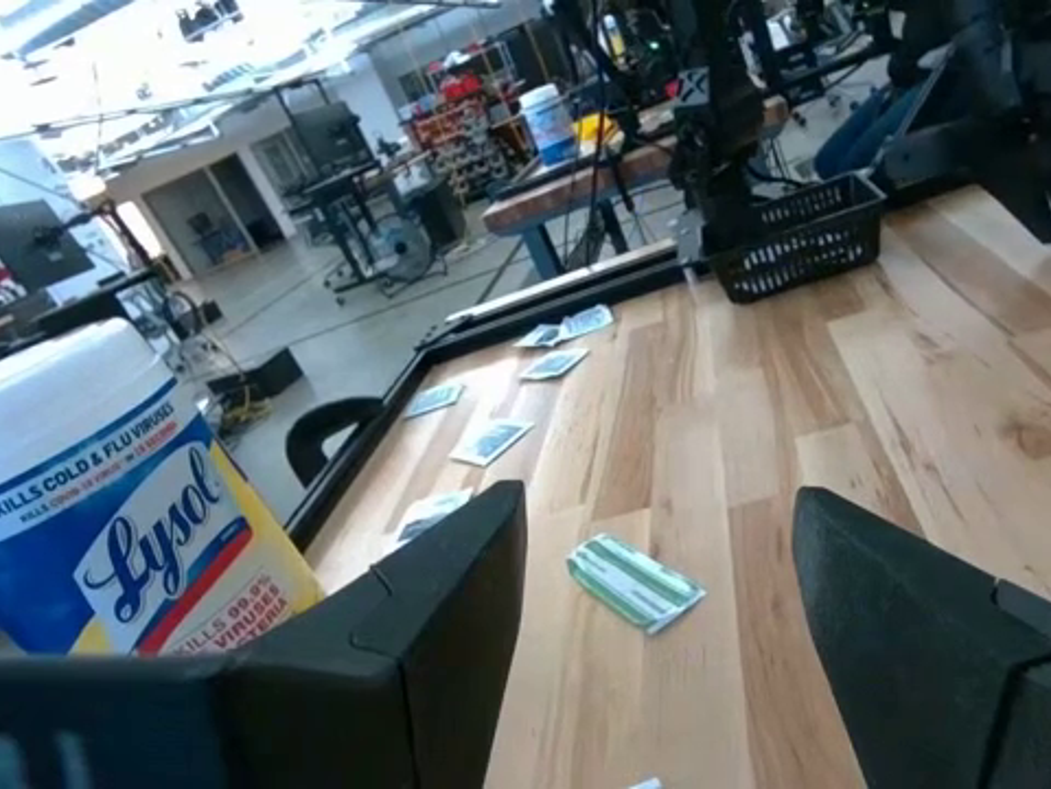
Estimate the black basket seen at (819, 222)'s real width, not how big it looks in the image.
about 15.3 cm

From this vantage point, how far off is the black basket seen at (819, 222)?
about 62.1 cm

